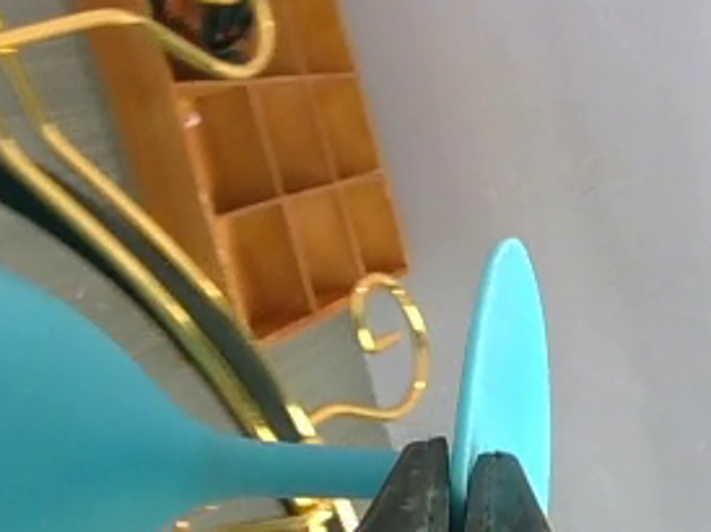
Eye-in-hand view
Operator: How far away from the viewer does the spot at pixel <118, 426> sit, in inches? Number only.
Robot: 6.5
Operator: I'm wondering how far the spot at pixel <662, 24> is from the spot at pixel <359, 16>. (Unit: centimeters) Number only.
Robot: 25.2
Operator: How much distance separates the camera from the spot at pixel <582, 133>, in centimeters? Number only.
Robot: 80.9
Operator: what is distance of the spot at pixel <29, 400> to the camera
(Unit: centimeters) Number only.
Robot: 16.2
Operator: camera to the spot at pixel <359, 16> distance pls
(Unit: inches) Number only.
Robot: 34.2
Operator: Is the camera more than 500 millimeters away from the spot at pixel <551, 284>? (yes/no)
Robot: Yes.
